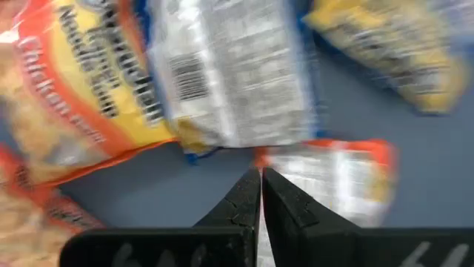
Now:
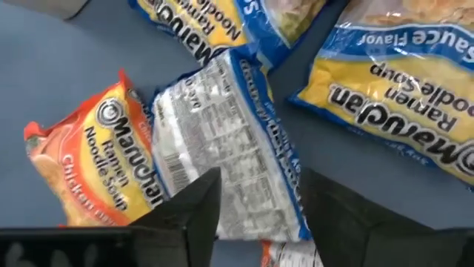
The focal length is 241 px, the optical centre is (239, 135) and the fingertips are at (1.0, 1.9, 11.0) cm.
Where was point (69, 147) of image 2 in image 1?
[32, 27]
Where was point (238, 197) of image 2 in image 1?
[255, 101]
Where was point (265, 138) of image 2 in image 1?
[299, 40]
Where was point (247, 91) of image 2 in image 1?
out of view
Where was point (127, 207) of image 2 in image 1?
[118, 113]
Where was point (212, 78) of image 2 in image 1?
out of view
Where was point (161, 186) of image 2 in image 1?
[157, 94]
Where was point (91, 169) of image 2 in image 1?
[69, 61]
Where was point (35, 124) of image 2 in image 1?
out of view
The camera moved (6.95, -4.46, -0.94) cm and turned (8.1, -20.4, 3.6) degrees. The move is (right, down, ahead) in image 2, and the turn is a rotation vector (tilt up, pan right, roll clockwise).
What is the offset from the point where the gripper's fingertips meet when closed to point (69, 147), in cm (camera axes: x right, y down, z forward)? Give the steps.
In image 1: (32, 27)
Lens distortion: small
Corrected for the turn = (32, 27) rotated by (-8.1, 20.4, -3.6) degrees = (151, 90)
Parallax in x = 151 - 69 = 82 px
Pixels from centre = 151 - 239 = -88 px
Depth = (focal length × move right - pixels from centre × move ahead) / parallax = (241 × 6.95 - (-88) × (-0.94)) / 82 = (1674.95 - 82.72) / 82 = 1592.23 / 82 = 19.4 cm
Right of the camera ≈ -13.9 cm
Down from the camera ≈ 0.9 cm
From the fingertips = (right, down, depth) - fingertips = (-13.9, 0.9, 19.4) - (1.0, 1.9, 11.0) = (-14.9, -1.0, 8.4) cm
Between the fingers? no
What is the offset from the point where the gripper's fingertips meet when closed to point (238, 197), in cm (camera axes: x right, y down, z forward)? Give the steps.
In image 1: (255, 101)
Lens distortion: small
Corrected for the turn = (255, 101) rotated by (-8.1, 20.4, -3.6) degrees = (345, 130)
Parallax in x = 345 - 238 = 107 px
Pixels from centre = 345 - 239 = 106 px
Depth = (focal length × move right - pixels from centre × move ahead) / parallax = (241 × 6.95 - 106 × (-0.94)) / 107 = (1674.95 - (-99.64)) / 107 = 1774.59 / 107 = 16.6 cm
Right of the camera = (x - centre x) × depth / focal length = (238 - 239) × 16.6 / 241 = -0.1 cm
Down from the camera = (y - centre y) × depth / focal length = (197 - 135) × 16.6 / 241 = 4.3 cm
From the fingertips = (right, down, depth) - fingertips = (-0.1, 4.3, 16.6) - (1.0, 1.9, 11.0) = (-1.1, 2.4, 5.6) cm
Between the fingers? no
